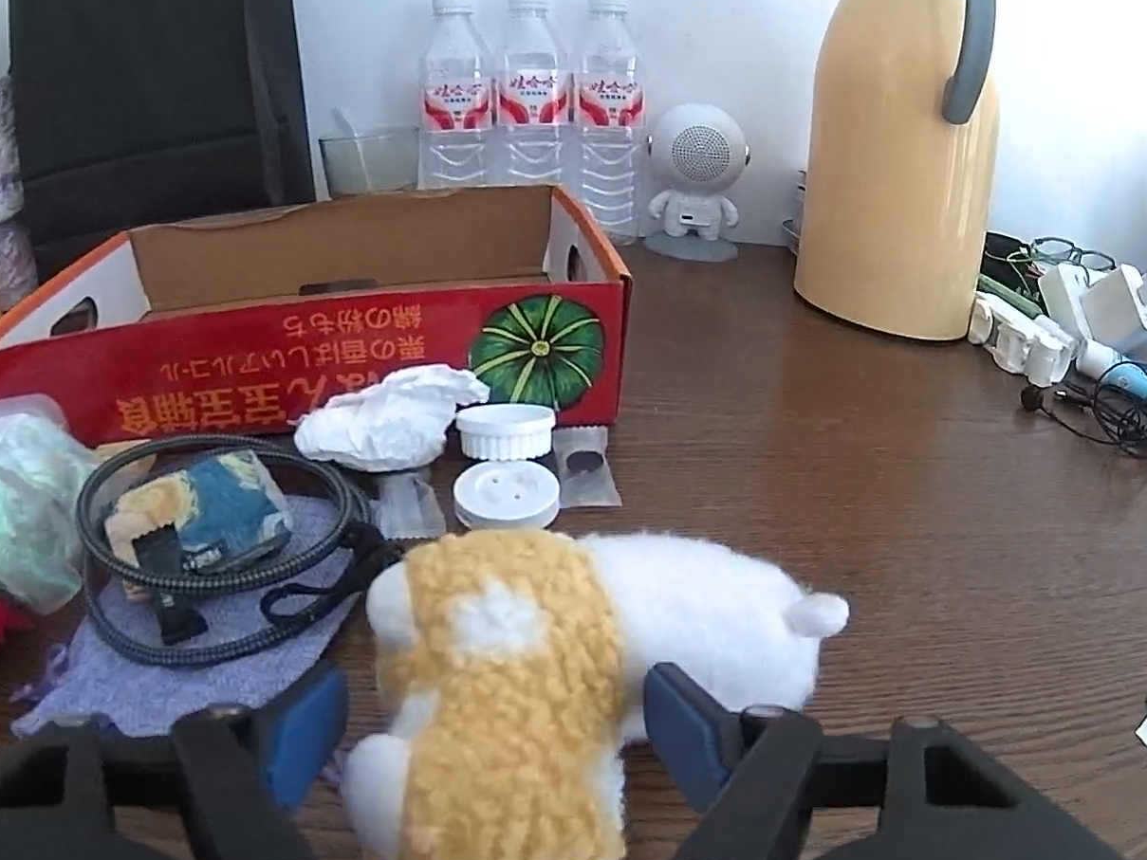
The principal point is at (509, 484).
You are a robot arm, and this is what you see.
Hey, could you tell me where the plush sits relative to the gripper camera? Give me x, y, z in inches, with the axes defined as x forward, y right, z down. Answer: (5.0, 0.1, 1.0)
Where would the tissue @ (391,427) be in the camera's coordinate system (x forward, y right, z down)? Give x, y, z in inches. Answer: (10.5, -1.6, -1.2)
